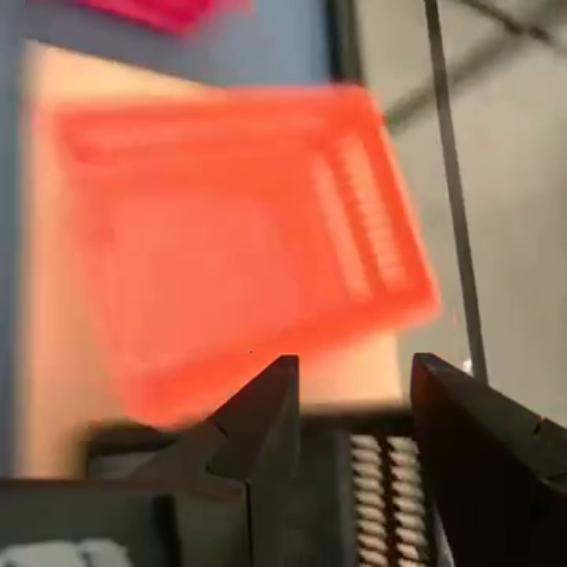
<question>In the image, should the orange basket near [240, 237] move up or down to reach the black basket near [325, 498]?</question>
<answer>down</answer>
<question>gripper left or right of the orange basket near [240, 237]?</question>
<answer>right</answer>
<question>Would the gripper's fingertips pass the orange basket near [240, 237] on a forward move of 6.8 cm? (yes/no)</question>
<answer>no</answer>
